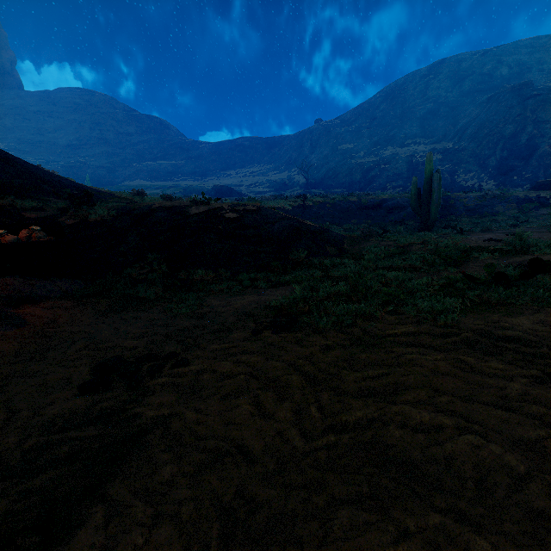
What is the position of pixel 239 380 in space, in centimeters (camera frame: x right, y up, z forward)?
(-27, -78, 205)

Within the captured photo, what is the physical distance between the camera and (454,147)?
45406mm

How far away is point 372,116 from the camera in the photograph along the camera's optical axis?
76.4 meters

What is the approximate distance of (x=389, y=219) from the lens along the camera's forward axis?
21047mm

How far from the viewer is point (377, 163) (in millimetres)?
51000

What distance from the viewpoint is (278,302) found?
4.15 meters

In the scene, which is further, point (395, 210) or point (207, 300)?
point (395, 210)

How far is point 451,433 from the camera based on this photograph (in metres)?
1.37

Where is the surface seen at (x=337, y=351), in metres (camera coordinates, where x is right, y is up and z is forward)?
(0.53, -0.66, 2.39)

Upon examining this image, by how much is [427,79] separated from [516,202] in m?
70.0

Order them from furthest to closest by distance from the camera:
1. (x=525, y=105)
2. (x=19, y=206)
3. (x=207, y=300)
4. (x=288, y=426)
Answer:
(x=525, y=105), (x=19, y=206), (x=207, y=300), (x=288, y=426)

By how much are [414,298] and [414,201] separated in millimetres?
13257

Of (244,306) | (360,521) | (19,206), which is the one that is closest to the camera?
(360,521)

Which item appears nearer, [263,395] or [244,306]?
[263,395]

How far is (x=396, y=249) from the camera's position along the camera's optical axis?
8539mm

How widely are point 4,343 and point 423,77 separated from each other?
99513 millimetres

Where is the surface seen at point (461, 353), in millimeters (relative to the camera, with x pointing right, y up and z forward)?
(1443, -606, 2143)

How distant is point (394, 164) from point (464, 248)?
47889 millimetres

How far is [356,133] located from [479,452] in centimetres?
8038

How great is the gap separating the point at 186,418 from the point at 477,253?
23.6 ft

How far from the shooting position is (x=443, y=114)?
5997 centimetres

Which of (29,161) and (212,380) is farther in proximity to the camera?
(29,161)

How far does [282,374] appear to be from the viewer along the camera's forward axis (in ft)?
6.76
